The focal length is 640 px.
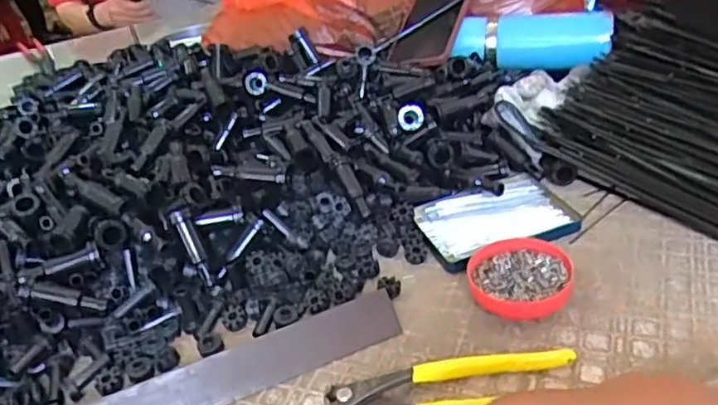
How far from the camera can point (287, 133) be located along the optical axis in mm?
662

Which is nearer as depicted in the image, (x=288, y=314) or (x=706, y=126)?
(x=288, y=314)

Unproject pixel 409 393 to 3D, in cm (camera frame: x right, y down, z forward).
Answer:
(3.4, 12.8, 43.2)

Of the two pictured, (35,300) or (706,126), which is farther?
(706,126)

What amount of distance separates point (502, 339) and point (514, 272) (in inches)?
2.58

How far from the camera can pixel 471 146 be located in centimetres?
67.0

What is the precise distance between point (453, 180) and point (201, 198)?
24.3 cm

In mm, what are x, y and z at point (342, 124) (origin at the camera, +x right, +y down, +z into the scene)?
(-18, -83, 685)

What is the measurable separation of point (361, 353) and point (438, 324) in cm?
6.3

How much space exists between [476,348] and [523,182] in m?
0.23

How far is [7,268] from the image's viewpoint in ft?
1.88

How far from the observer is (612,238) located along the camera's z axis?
54.5cm

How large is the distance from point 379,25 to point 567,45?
23.5 cm

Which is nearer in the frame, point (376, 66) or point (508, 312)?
point (508, 312)

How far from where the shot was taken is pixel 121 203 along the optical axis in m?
0.57

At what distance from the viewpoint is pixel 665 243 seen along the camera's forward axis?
531mm

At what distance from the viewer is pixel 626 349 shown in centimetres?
43.7

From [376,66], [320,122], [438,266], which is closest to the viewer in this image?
[438,266]

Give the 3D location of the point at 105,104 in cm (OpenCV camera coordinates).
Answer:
(-29.0, -11.3, 73.8)

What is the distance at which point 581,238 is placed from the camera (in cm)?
55.2

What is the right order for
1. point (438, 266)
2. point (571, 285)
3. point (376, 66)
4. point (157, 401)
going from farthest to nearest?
point (376, 66) > point (438, 266) > point (571, 285) > point (157, 401)

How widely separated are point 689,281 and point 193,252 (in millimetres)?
392

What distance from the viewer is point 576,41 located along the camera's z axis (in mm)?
783
